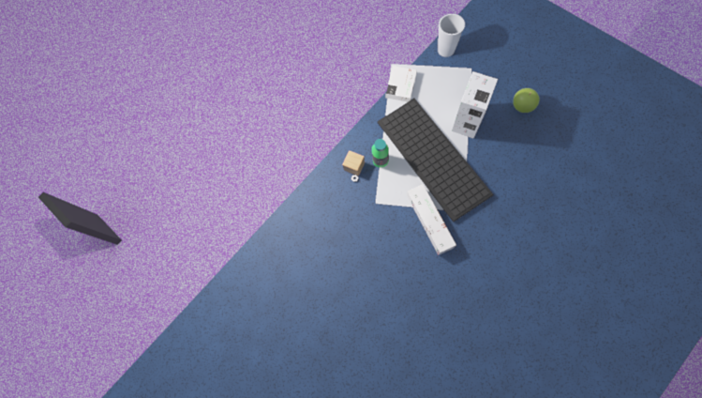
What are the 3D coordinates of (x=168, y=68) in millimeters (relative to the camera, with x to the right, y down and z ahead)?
(-1040, -740, 2448)

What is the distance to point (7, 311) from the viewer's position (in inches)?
82.60

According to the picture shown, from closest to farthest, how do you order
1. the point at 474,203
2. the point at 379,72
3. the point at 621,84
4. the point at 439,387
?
the point at 439,387
the point at 474,203
the point at 621,84
the point at 379,72

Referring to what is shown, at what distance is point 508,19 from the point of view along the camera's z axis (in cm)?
133.2

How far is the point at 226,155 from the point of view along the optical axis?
2.258 meters

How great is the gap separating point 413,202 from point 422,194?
0.030 metres

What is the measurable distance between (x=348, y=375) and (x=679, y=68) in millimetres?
2276

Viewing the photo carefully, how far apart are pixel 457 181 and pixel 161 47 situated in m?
2.090

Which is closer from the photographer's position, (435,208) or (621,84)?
(435,208)

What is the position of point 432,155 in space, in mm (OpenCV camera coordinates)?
(225, -120, 1204)

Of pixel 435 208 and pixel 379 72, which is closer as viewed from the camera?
pixel 435 208

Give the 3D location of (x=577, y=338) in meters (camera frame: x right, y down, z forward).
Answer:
(0.544, 0.333, 1.054)

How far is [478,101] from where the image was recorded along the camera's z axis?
1.075 m

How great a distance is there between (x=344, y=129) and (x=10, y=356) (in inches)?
76.96

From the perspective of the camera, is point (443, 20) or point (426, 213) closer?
point (426, 213)

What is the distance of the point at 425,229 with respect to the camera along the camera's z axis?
1.156 metres

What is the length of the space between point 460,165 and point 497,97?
0.809 ft

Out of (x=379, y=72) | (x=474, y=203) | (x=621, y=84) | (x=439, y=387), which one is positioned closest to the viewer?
(x=439, y=387)

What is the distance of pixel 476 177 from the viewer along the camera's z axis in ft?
3.846

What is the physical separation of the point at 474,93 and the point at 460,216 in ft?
1.030

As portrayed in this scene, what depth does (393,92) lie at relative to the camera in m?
1.258

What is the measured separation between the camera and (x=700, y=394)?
1.779m

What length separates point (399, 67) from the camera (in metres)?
1.281
